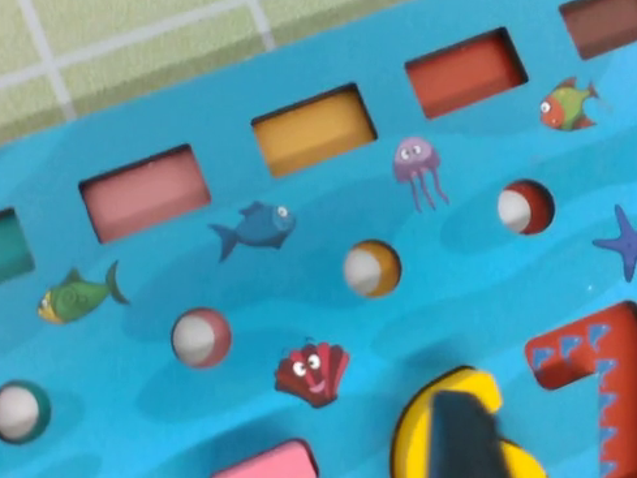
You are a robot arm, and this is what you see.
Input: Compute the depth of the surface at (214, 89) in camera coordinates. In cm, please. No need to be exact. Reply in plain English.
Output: I'd say 18 centimetres.
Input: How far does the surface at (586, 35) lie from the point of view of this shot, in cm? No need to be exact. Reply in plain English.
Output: It's roughly 20 centimetres from the lens.
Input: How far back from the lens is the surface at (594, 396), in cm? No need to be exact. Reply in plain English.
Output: Its depth is about 18 centimetres.
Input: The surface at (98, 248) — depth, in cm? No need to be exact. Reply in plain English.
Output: 17 centimetres, roughly.
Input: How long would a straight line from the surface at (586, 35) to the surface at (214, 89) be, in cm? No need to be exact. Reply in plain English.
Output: Straight line: 9 centimetres.
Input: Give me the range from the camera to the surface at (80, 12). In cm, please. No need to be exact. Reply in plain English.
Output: Looks like 19 centimetres.
